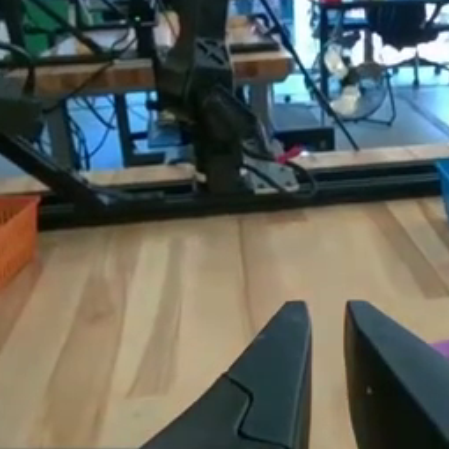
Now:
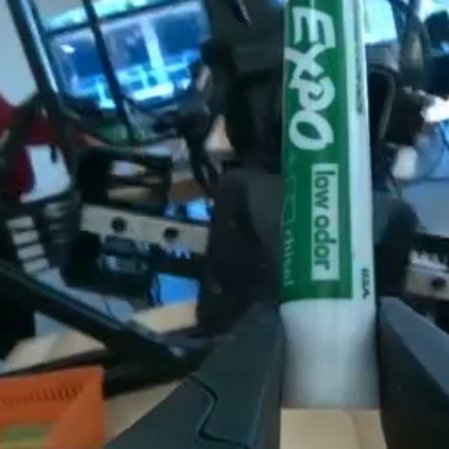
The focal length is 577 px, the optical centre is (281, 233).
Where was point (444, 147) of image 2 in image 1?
[387, 91]
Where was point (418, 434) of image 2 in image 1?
on the gripper
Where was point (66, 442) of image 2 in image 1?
[2, 247]
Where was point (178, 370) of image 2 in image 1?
[106, 216]
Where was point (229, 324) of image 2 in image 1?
moved
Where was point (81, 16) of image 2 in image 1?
out of view
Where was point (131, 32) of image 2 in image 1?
out of view
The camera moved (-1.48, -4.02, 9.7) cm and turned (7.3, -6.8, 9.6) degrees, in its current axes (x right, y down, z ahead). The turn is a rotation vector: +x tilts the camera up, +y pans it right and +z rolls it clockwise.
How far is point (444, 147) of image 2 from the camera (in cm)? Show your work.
Match in image 1: (387, 91)
Lens distortion: small
Without the rotation = (387, 91) rotated by (-7.3, 6.8, -9.6) degrees = (436, 143)
Disparity in x = 436 - 444 = -8 px, too small to triangulate
Depth by eye ~ 411.7 cm
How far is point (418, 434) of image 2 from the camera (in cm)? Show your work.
Match in image 1: it moves with the camera, so can't triangulate
Depth by eye ~ 8.0 cm
